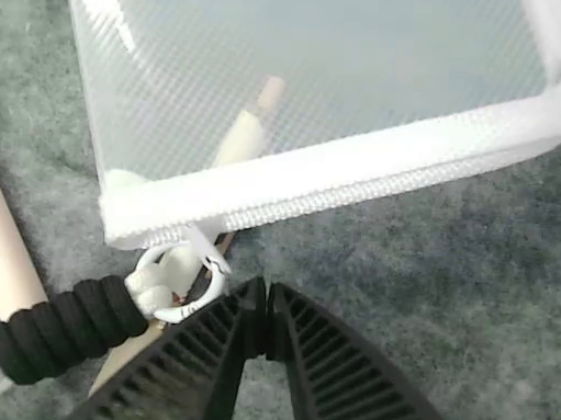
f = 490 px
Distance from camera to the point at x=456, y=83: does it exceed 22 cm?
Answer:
No
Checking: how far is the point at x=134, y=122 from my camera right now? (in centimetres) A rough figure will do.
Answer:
14 cm.
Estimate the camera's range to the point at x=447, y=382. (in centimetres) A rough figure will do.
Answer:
Depth: 13 cm.
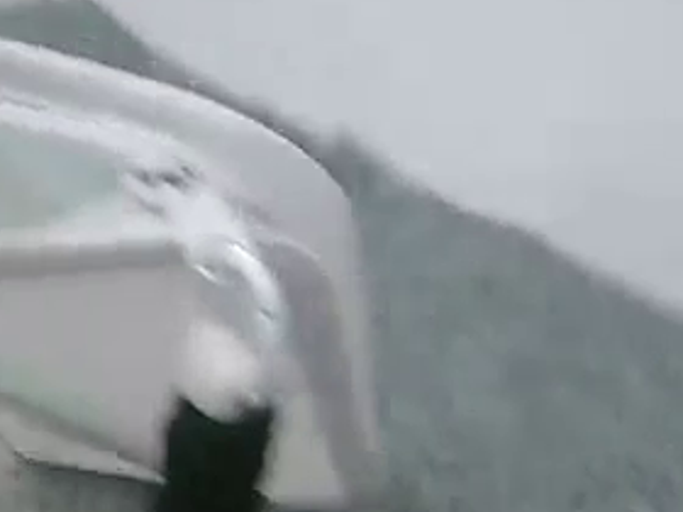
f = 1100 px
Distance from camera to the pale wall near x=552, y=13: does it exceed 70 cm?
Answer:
No
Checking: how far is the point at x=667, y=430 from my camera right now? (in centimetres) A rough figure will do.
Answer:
40 cm.
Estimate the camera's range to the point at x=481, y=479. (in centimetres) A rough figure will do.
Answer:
Depth: 37 cm.
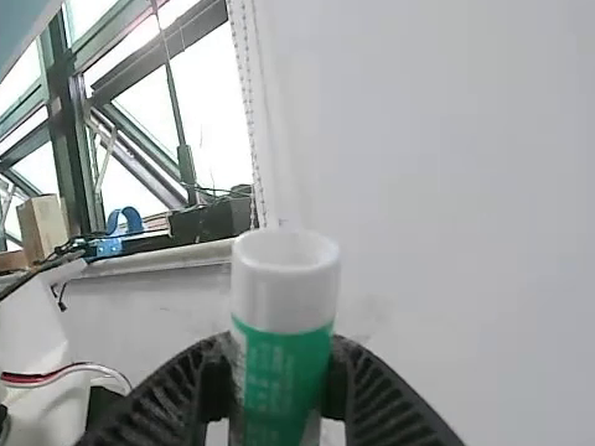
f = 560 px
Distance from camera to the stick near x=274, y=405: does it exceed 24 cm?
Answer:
No
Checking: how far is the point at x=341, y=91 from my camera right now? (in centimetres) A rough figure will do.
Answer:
56 cm.
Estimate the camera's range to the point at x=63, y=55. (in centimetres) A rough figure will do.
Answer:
Depth: 159 cm.
